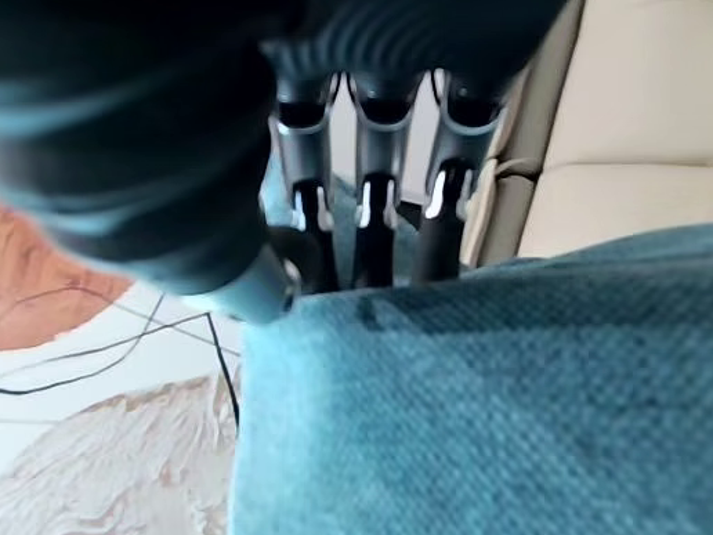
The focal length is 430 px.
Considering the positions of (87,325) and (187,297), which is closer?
(187,297)

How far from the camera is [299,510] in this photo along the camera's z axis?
0.100 meters

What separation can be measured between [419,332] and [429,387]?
1.1cm

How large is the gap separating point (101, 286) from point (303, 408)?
0.747 metres

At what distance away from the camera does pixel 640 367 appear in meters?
0.072

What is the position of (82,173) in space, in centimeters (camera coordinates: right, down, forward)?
(-3.4, -1.2, 5.4)

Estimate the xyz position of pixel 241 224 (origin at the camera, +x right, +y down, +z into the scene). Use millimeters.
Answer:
(-19, -7, 73)

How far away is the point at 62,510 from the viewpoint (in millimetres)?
600

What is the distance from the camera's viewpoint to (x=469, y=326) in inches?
3.35

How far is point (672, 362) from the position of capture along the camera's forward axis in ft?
0.230

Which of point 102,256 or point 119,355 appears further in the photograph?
point 119,355

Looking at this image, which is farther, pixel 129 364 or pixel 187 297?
pixel 129 364

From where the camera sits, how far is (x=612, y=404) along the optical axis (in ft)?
0.238

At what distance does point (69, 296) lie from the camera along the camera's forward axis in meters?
0.698

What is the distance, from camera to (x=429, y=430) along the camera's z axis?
8.6 centimetres

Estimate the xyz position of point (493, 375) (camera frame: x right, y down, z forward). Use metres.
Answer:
(0.026, 0.020, 0.082)

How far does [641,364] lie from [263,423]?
84 mm

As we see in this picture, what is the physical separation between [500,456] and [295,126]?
0.315ft

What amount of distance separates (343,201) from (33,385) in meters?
0.732

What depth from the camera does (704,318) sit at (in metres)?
0.069
